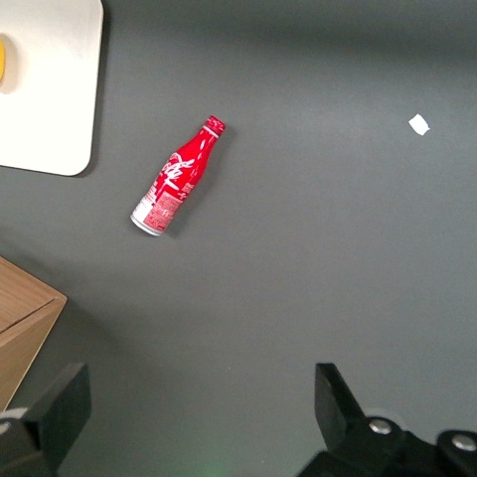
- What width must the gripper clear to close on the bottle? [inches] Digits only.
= 2.0
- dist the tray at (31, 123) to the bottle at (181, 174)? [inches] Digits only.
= 9.9
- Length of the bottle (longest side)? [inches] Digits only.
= 7.3
